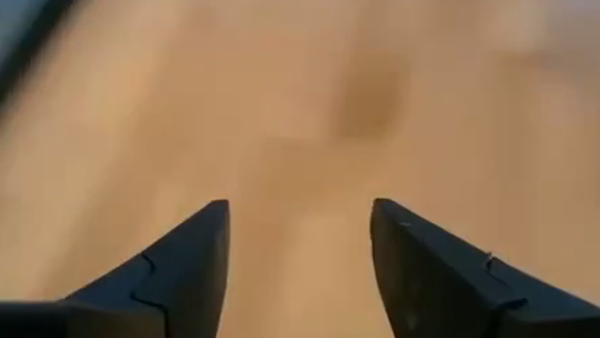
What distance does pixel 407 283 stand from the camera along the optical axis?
88 mm

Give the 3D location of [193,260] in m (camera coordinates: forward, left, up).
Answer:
(0.073, 0.018, -0.015)

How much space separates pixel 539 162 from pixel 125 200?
273 millimetres

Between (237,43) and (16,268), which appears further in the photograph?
(237,43)

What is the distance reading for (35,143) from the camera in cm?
28.5

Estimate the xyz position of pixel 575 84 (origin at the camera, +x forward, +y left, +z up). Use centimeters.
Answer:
(33.2, -20.0, 6.2)

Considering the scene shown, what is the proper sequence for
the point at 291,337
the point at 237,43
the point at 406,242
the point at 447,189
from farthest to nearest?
the point at 237,43 → the point at 447,189 → the point at 291,337 → the point at 406,242

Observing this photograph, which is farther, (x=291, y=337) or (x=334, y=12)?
(x=334, y=12)

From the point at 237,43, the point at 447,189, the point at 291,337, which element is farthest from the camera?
the point at 237,43

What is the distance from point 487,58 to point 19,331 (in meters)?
0.36

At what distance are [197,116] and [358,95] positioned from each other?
0.12 metres

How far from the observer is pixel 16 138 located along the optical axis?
0.29 m

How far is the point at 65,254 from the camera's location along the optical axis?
0.838ft

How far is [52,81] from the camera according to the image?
12.08 inches

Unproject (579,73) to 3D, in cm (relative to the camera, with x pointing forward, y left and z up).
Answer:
(33.7, -20.6, 7.1)

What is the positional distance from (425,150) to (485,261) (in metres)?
0.23

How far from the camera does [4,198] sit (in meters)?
0.27

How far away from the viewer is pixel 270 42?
1.095 feet

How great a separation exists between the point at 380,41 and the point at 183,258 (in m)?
0.30

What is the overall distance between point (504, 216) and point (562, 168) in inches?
2.26

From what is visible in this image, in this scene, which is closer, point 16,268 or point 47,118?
point 16,268

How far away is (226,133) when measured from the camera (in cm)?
29.8

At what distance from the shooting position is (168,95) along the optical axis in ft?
1.01
